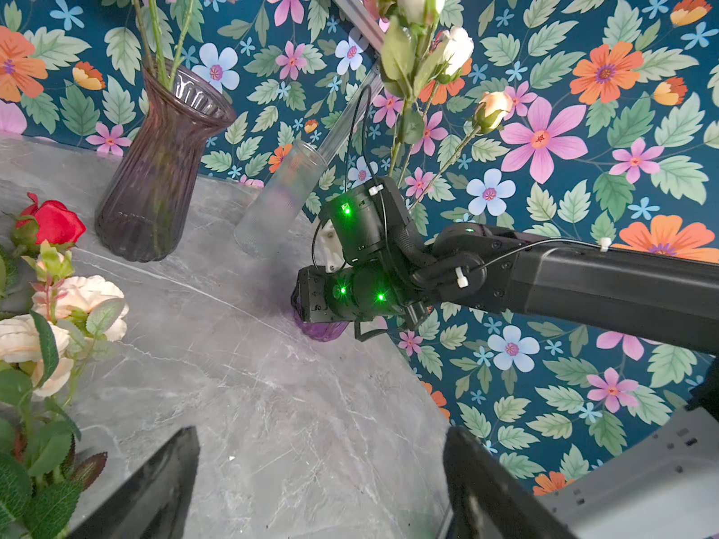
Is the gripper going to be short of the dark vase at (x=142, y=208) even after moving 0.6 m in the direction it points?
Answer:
No.
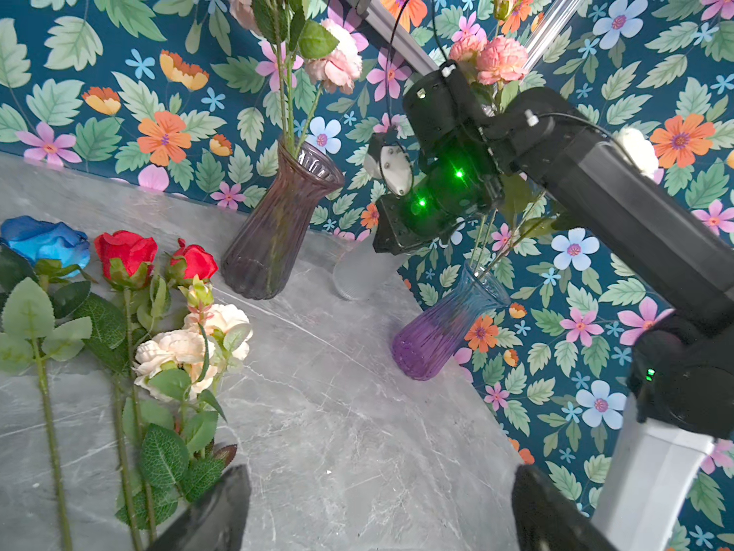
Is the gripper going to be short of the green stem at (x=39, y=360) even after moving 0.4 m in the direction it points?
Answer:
No.
